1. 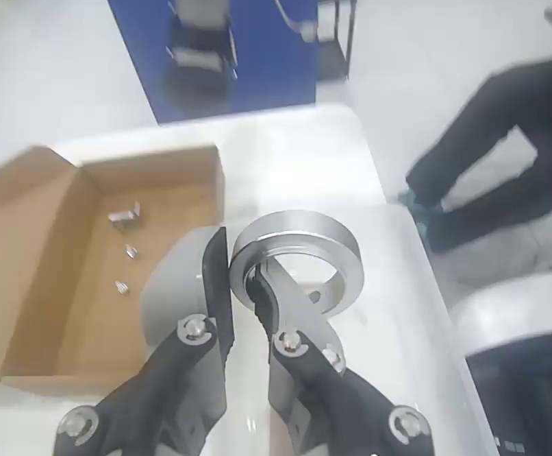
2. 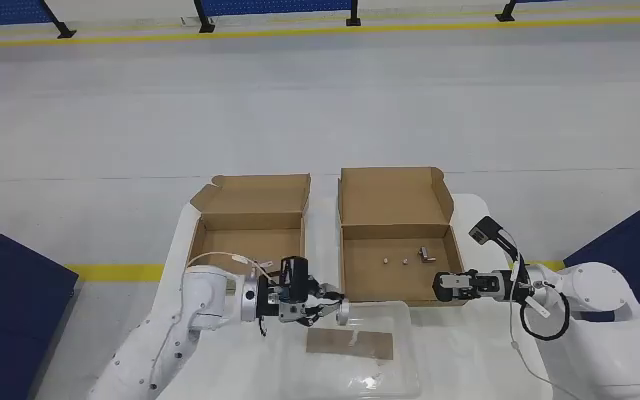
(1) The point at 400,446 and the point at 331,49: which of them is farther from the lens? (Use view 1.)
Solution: the point at 331,49
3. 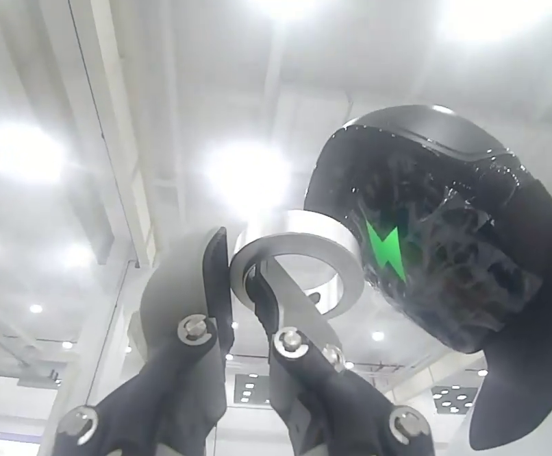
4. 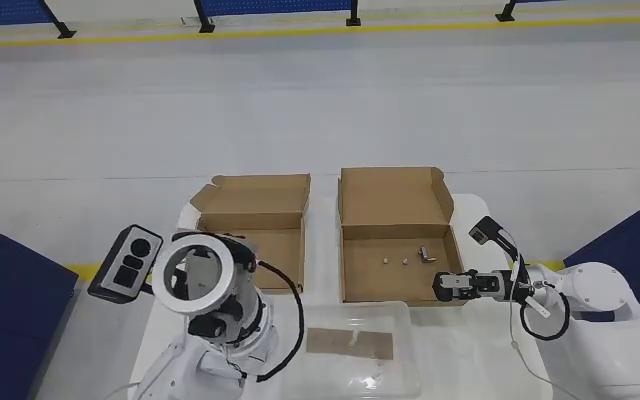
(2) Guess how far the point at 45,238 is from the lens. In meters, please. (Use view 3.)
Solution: 3.913 meters
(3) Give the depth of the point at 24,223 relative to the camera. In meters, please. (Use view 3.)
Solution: 3.735 meters
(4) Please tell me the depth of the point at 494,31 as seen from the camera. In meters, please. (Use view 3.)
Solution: 3.220 meters
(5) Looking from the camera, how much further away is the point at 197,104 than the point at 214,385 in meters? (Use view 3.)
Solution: 3.604 meters
